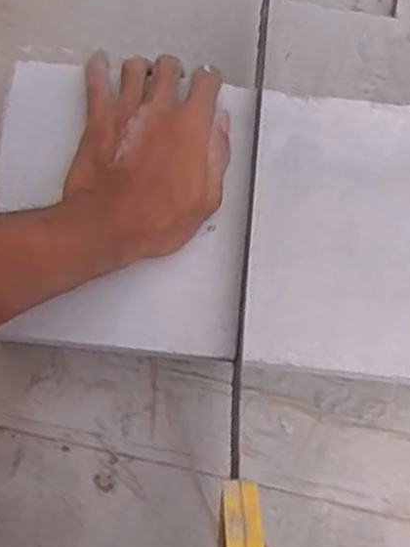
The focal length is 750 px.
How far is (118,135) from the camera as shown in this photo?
1.567 ft

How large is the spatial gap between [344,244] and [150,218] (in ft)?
0.451

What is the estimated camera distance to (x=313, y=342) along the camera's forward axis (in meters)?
0.503

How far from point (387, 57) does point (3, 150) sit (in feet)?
1.052

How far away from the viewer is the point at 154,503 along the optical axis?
554 mm

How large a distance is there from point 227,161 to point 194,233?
56 mm

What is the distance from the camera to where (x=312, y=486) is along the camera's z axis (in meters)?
0.560

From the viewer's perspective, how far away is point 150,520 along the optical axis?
55.2 cm

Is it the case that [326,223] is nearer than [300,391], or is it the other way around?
[326,223]

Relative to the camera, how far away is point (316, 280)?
1.663 ft

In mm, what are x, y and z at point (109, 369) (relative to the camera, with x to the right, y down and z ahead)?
(-71, 71, 556)

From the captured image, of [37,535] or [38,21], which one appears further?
[38,21]

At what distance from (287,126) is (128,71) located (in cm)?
11.7

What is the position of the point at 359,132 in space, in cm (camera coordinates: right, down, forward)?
(10.8, -10.0, 52.7)

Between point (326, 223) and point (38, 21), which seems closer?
point (326, 223)

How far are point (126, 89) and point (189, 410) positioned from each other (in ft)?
0.781

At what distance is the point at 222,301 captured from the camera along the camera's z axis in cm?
50.0

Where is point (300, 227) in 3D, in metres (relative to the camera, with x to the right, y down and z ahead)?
(0.064, -0.032, 0.509)

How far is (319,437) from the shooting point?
0.562m

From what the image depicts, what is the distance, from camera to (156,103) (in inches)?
18.95

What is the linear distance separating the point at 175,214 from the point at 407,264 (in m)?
0.162
